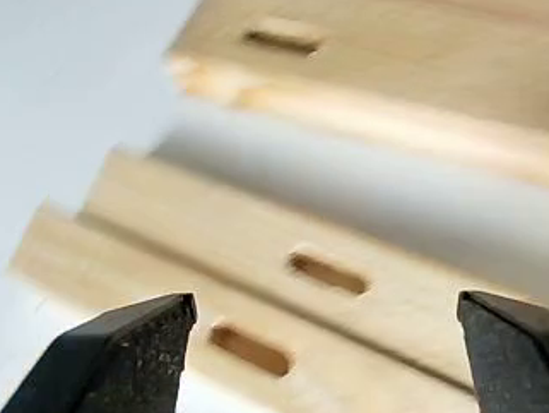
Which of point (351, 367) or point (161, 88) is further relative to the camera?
point (161, 88)

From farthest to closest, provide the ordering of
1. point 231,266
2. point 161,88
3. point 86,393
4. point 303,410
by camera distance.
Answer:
point 161,88 > point 231,266 > point 303,410 > point 86,393

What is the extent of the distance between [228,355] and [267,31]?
0.15m

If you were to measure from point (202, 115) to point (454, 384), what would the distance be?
170 millimetres

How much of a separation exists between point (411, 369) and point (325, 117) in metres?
0.12

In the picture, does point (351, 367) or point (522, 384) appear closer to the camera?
point (522, 384)

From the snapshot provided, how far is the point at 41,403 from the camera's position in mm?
61

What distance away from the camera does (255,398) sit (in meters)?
0.16

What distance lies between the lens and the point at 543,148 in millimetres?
188

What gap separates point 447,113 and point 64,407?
17.9cm

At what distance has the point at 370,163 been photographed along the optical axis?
22.0 cm

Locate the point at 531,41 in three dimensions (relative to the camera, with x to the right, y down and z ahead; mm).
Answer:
(102, -65, 211)

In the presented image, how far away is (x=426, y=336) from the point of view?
6.16 inches

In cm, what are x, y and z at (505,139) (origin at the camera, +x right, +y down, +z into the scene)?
(8.7, -2.5, 19.5)

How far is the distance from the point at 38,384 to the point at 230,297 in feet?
0.39

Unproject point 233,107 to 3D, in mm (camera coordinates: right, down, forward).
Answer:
(-19, -46, 256)

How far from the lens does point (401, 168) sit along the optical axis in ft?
0.71

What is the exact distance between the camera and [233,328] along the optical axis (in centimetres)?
17.7

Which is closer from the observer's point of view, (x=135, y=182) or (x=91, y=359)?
(x=91, y=359)

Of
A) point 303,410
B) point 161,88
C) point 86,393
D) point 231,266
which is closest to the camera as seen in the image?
point 86,393

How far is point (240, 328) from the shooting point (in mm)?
176

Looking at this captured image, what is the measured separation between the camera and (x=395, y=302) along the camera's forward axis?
165mm
